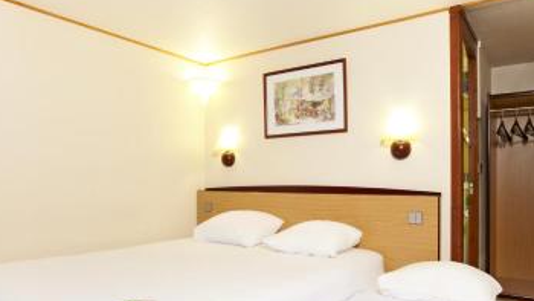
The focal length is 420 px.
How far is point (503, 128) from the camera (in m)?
4.023
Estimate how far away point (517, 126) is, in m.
3.961
